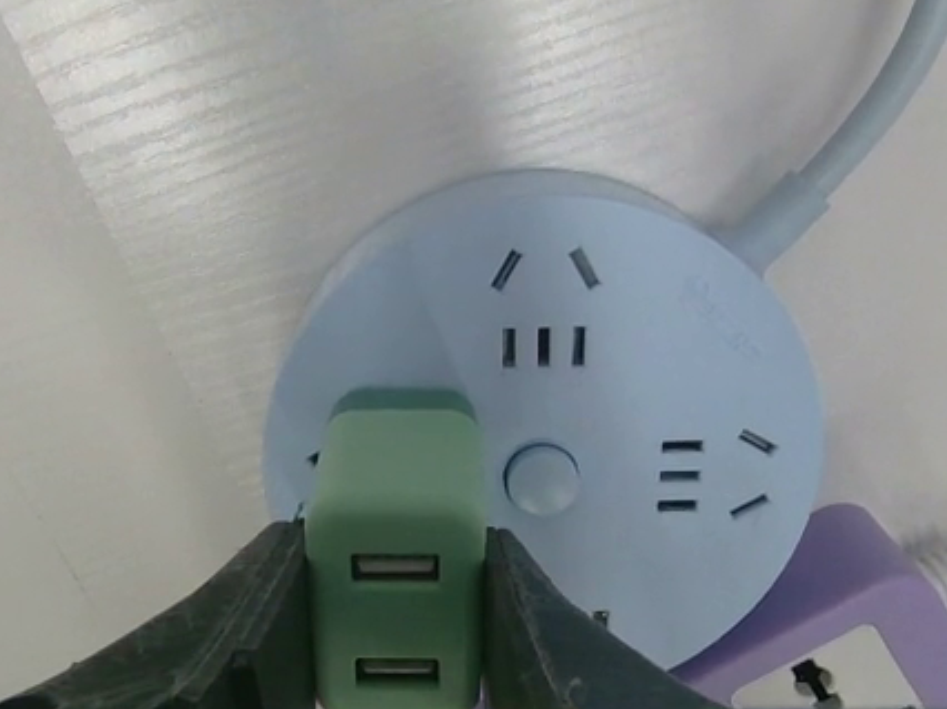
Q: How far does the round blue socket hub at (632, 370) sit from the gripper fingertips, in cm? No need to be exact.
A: 5 cm
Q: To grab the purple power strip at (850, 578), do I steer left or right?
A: right
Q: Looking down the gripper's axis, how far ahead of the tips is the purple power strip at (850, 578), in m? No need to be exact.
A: 0.01 m
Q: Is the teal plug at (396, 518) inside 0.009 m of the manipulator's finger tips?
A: nope
